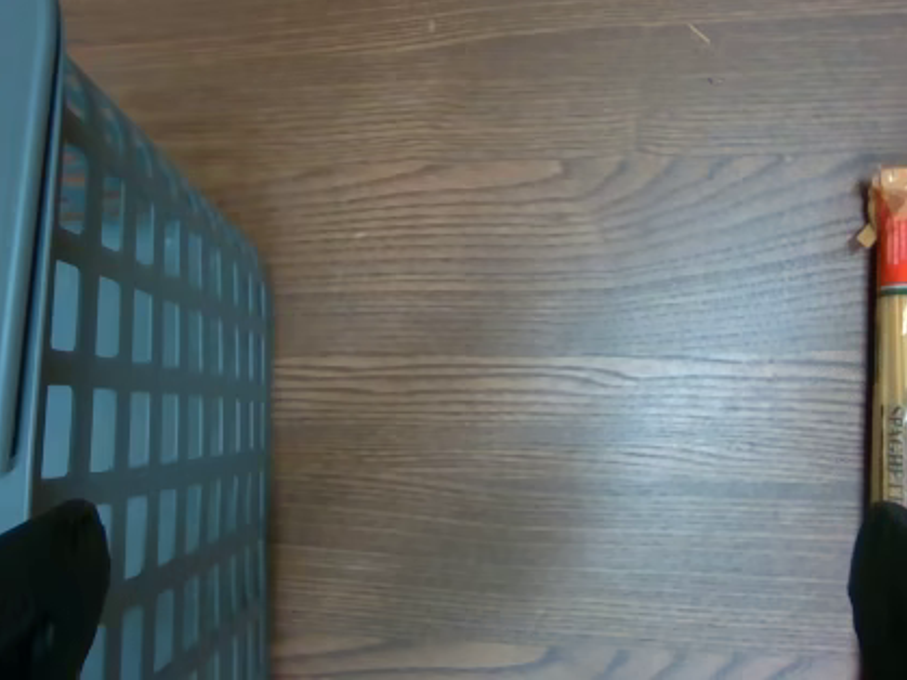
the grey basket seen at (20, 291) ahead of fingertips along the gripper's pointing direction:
7.0 cm.
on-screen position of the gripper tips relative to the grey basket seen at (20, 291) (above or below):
Below.
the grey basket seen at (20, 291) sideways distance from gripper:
Left 10.0 cm.
